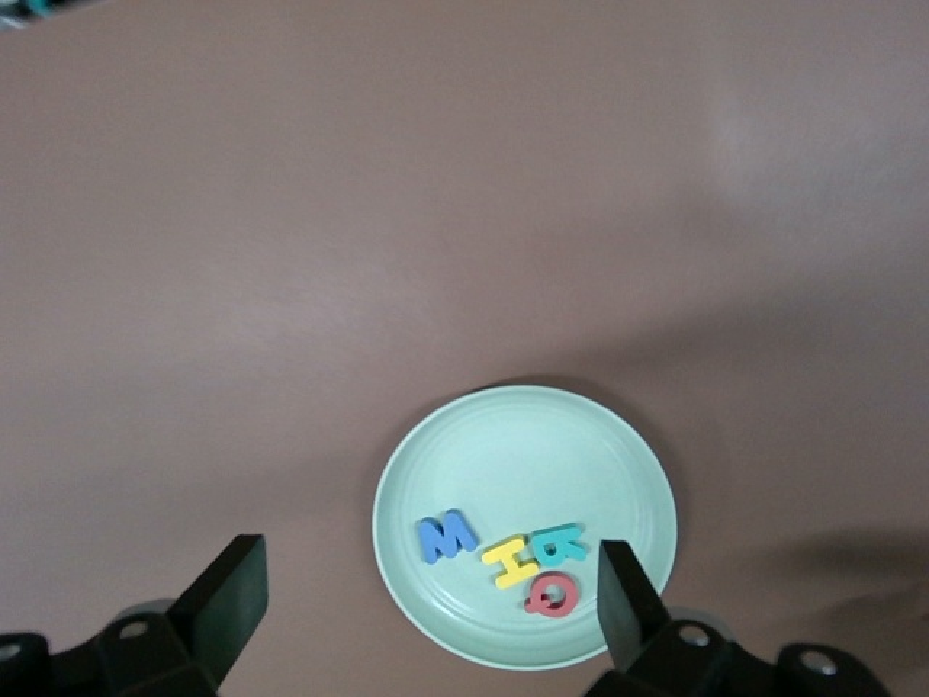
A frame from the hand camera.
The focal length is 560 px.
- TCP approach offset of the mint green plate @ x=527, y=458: 212 mm.
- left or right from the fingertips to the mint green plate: Right.
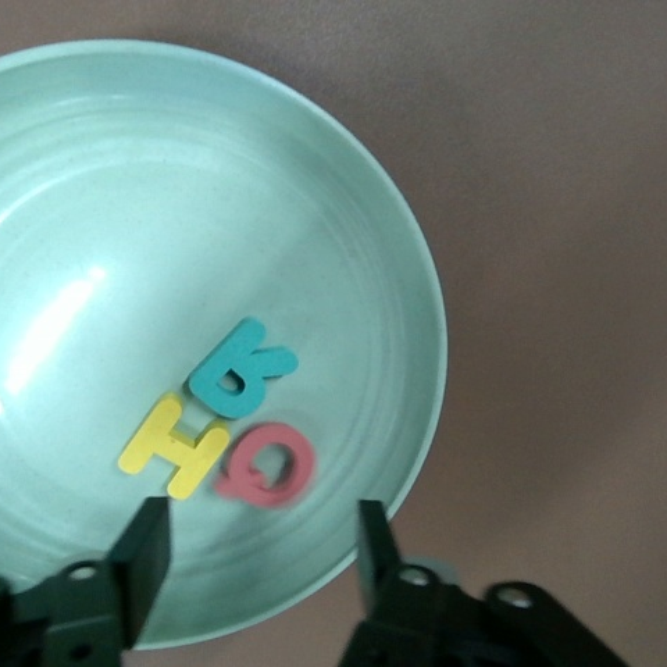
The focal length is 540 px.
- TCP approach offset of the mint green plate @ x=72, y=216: 19 mm.
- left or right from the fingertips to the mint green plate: Left.
